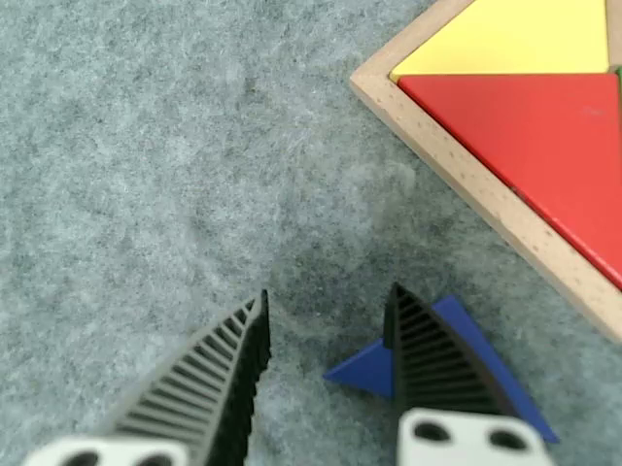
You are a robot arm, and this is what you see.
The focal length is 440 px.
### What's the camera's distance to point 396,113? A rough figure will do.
It's 14 centimetres away.

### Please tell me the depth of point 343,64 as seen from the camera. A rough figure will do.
15 centimetres from the camera.

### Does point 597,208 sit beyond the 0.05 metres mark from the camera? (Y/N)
Y.

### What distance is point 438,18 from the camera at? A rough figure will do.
Roughly 15 centimetres from the viewpoint.

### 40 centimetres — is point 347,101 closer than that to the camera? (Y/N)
Y.

